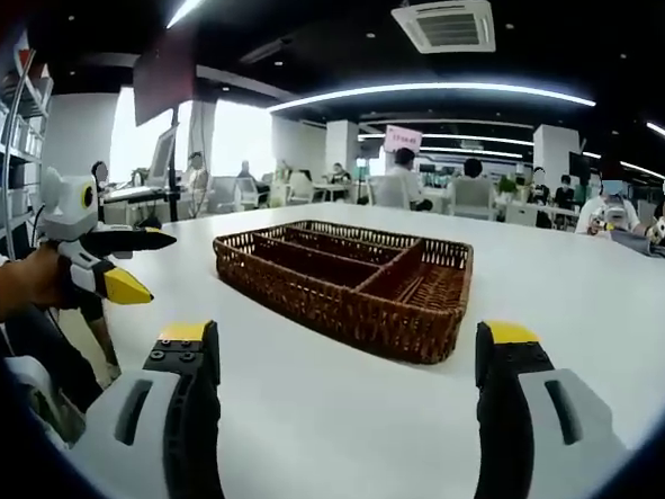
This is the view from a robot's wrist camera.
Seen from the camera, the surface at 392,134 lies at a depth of 2.58 metres.
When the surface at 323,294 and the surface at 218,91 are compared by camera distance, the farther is the surface at 218,91.
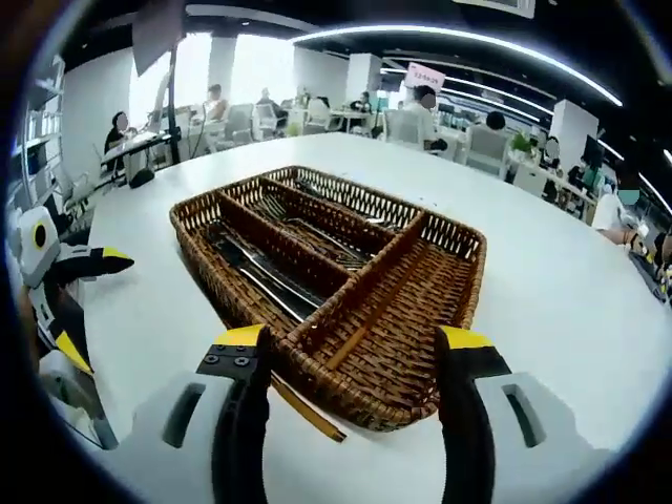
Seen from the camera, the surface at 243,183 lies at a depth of 0.32 metres.
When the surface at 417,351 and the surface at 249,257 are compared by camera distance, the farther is the surface at 249,257.
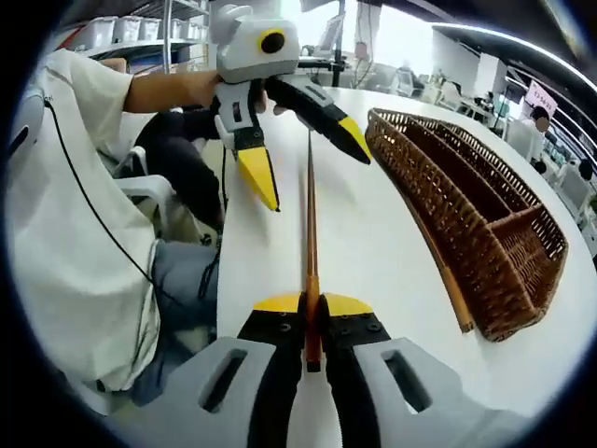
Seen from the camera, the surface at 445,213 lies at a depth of 0.15 metres.
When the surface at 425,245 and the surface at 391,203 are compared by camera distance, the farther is the surface at 391,203.
